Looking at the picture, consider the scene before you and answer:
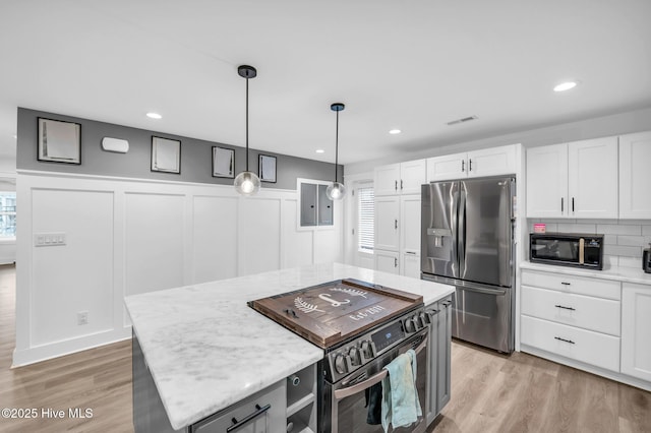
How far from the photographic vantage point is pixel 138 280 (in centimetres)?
322

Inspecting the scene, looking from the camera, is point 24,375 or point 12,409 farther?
point 24,375

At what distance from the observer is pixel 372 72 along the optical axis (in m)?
1.90

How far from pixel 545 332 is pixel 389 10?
10.5 feet

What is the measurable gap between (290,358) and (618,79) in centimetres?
290

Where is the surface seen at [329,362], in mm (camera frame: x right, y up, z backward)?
(15, -606, -1130)

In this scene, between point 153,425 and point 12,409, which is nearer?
point 153,425

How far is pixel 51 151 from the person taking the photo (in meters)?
2.70

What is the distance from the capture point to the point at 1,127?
3.33 metres

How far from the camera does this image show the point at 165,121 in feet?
9.65

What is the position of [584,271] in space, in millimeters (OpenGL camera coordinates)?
(2403, -515, -2525)

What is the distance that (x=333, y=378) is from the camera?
1126mm

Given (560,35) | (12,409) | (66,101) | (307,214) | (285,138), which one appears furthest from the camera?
(307,214)

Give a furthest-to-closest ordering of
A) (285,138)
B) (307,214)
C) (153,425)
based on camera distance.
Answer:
(307,214)
(285,138)
(153,425)

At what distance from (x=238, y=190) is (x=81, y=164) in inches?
86.4

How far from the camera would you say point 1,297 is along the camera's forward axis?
175 inches

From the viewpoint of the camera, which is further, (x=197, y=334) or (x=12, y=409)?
(x=12, y=409)

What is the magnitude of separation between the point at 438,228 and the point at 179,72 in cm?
299

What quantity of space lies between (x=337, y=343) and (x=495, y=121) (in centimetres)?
288

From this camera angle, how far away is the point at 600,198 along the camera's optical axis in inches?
102

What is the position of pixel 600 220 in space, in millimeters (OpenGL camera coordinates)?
(2819, -36, -2787)

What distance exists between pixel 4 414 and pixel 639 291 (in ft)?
16.4

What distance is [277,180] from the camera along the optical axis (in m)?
4.48
